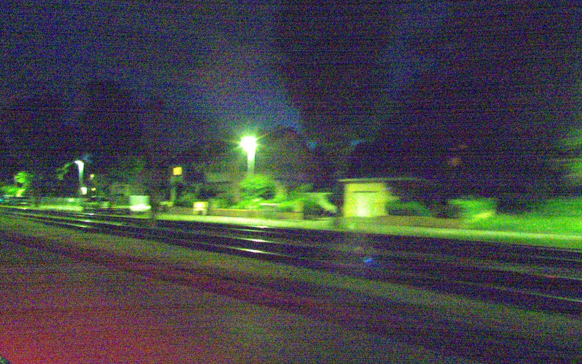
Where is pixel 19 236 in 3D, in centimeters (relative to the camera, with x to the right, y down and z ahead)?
(-1034, 204, 1419)

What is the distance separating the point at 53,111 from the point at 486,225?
48249 millimetres

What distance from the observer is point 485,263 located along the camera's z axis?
8807 mm

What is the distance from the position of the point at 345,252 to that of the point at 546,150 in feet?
87.0

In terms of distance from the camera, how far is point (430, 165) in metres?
42.7

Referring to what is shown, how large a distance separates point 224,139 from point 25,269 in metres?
46.5

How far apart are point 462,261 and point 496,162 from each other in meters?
23.2

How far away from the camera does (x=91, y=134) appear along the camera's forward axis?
30.3 metres

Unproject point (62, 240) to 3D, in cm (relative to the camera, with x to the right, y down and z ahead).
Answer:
(-779, 195, 1267)

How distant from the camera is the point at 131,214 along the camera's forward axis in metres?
30.4

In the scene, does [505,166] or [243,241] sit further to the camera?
[505,166]

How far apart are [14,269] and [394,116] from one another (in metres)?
14.8

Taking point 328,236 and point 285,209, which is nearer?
point 328,236

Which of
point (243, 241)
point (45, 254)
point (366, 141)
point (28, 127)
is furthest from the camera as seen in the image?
point (28, 127)

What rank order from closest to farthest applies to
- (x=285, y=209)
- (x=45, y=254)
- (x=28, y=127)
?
(x=45, y=254) → (x=285, y=209) → (x=28, y=127)

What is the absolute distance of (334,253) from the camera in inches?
427

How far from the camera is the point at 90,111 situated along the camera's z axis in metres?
31.2

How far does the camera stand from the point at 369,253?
10.6 m

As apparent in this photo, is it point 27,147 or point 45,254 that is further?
point 27,147

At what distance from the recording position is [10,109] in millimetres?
41859

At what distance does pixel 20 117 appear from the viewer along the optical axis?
41.9 metres

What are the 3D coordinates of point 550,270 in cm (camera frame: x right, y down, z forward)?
(558, 183, 768)

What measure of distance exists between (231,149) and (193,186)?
25.3 ft
